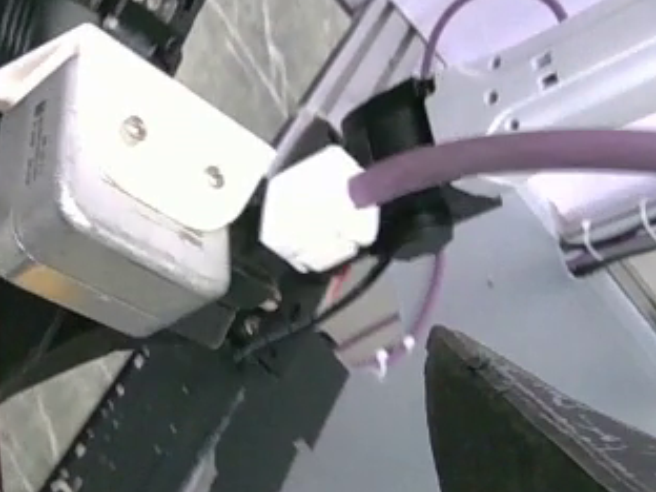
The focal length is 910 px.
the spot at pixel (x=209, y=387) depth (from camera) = 50.9 centimetres.
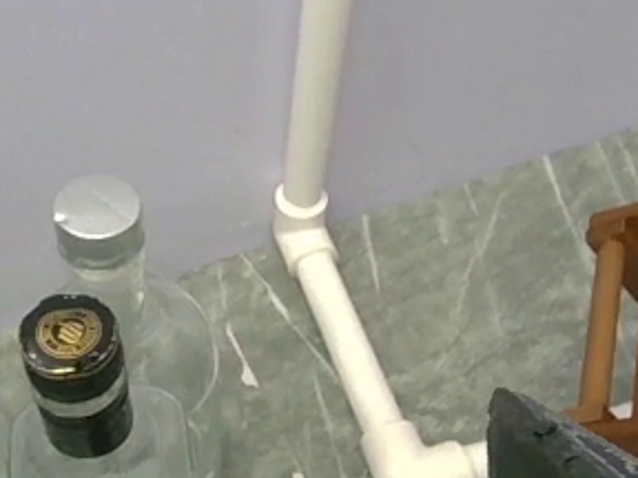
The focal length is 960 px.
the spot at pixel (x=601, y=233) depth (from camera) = 46.7 centimetres.
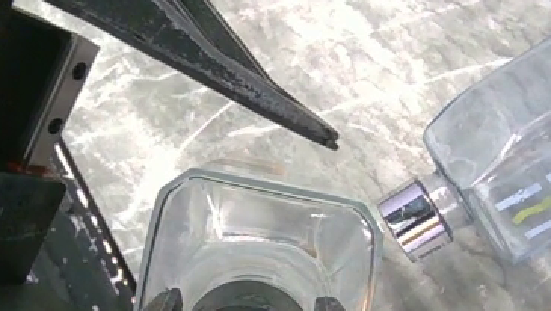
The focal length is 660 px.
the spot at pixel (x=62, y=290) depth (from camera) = 43.5 centimetres.
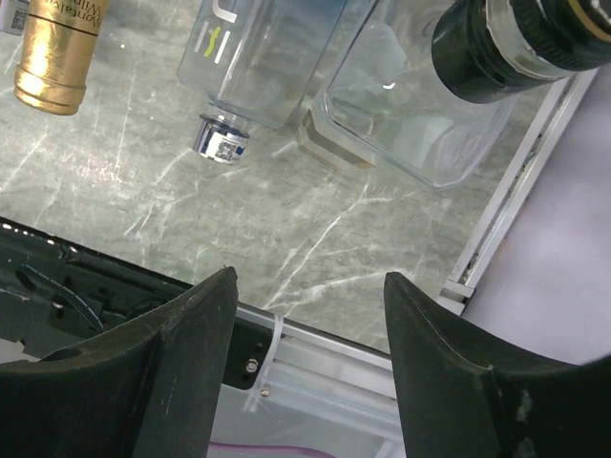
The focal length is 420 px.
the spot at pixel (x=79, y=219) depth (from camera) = 36.9 centimetres.
